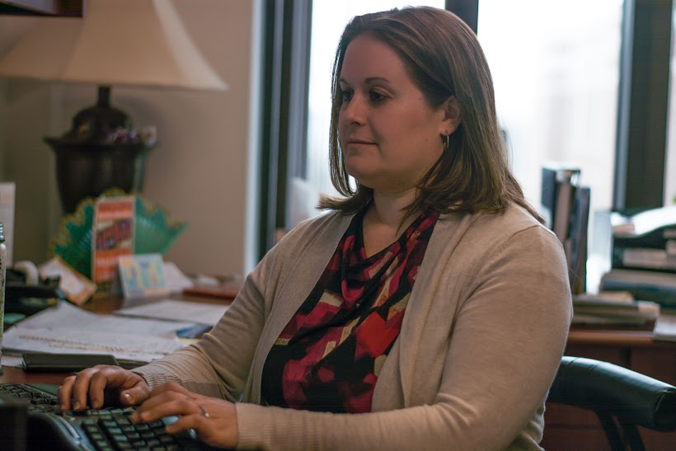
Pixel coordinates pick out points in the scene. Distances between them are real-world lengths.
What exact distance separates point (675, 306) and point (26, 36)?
1.93m

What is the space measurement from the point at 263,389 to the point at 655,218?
4.84 feet

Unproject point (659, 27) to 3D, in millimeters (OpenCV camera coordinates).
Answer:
(1061, -652, 2668)

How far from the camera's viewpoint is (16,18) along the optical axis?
244 centimetres

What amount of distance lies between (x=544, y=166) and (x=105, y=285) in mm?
1322

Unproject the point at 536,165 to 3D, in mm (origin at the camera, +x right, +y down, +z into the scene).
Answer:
(713, -216, 2910)

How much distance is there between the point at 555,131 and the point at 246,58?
3.63 ft

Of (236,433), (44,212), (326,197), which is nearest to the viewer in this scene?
(236,433)

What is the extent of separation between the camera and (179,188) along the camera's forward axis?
278cm

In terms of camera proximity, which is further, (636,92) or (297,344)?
(636,92)

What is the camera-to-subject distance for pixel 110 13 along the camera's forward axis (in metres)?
2.27

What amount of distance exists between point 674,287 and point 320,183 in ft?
4.64

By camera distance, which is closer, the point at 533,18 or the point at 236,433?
the point at 236,433

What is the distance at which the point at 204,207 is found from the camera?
110 inches

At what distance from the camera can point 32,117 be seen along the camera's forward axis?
2609mm

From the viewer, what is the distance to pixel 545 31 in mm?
2809

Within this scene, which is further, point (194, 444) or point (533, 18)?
point (533, 18)

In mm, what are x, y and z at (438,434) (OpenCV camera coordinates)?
(125, 260, 1005)

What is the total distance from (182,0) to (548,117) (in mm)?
1327

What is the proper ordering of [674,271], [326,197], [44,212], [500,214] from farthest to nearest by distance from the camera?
[44,212] → [674,271] → [326,197] → [500,214]

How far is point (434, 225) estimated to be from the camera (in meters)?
1.29

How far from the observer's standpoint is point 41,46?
7.44 feet

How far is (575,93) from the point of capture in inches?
111
